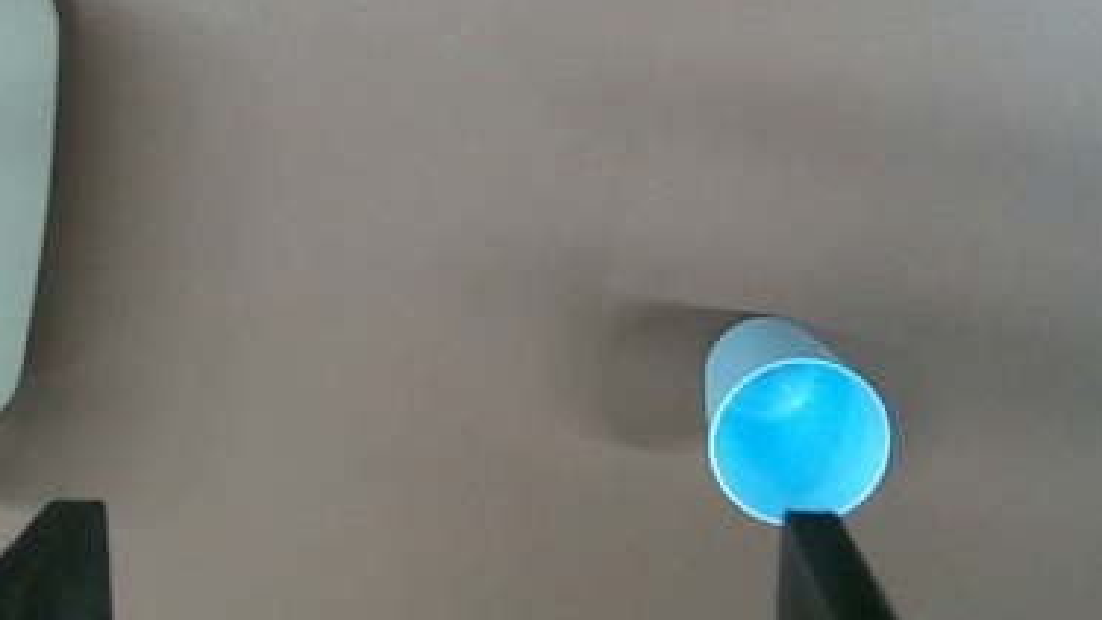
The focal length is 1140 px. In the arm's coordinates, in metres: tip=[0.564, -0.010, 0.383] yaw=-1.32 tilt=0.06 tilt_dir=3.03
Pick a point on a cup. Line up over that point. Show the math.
Cup: at (797, 424)
Spot straight below the gripper: (514, 153)
Error right in the image: about 0.135 m
Error up in the image: about -0.131 m
Image right, in the arm's axes = (cos(yaw), sin(yaw)) = (cos(-1.32), sin(-1.32)) = (0.248, -0.969)
Image up, in the arm's axes = (-sin(yaw), cos(yaw)) = (0.969, 0.248)
Move = error right * image right + error up * image up = 0.135 * (0.248, -0.969) + (-0.131) * (0.969, 0.248) = (-0.093, -0.163) m
Target = tip + move = (0.564, -0.010) + (-0.093, -0.163) = (0.471, -0.173) m
Distance to move = sqrt((-0.093)^2 + (-0.163)^2) = 0.188 m
Lined up already (within 0.02 m)? 0.188 >= 0.02, so no
